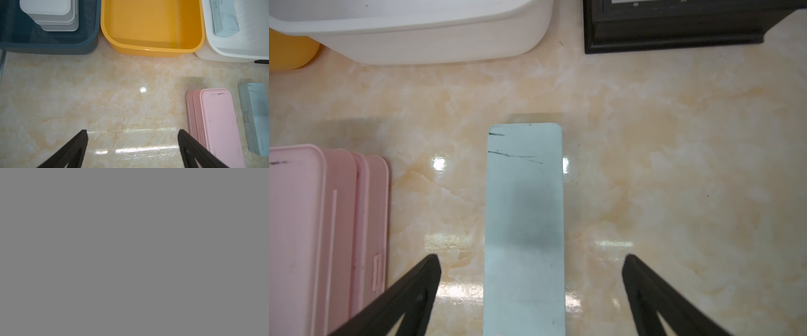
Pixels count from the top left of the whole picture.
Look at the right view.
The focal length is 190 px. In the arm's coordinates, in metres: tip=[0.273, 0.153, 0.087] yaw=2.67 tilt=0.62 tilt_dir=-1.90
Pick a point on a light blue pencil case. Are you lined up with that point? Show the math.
Light blue pencil case: at (525, 203)
Where the gripper would land if lowered straight down: (540, 240)
Gap right in the image ~ -0.012 m
Gap up in the image ~ 0.026 m
Image right, in the arm's axes = (cos(yaw), sin(yaw)) = (cos(2.67), sin(2.67)) = (-0.891, 0.454)
Image up, in the arm's axes = (-sin(yaw), cos(yaw)) = (-0.454, -0.891)
Move = gap right * image right + gap up * image up = -0.012 * (-0.891, 0.454) + 0.026 * (-0.454, -0.891) = (-0.001, -0.029) m
New position = tip + move = (0.273, 0.153) + (-0.001, -0.029) = (0.272, 0.124) m
Distance to move = sqrt((-0.001)**2 + (-0.029)**2) = 0.029 m
Lined up (within 0.02 m)? 0.029 >= 0.02, so no
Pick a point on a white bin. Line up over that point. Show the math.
White bin: at (415, 43)
Where the gripper would land if lowered straight down: (540, 240)
Gap right in the image ~ -0.103 m
Gap up in the image ~ 0.149 m
Image right, in the arm's axes = (cos(yaw), sin(yaw)) = (cos(2.67), sin(2.67)) = (-0.891, 0.454)
Image up, in the arm's axes = (-sin(yaw), cos(yaw)) = (-0.454, -0.891)
Move = gap right * image right + gap up * image up = -0.103 * (-0.891, 0.454) + 0.149 * (-0.454, -0.891) = (0.024, -0.180) m
New position = tip + move = (0.273, 0.153) + (0.024, -0.180) = (0.297, -0.027) m
Distance to move = sqrt(0.024**2 + (-0.180)**2) = 0.182 m
Lined up before the move (within 0.02 m)? 0.182 >= 0.02, so no
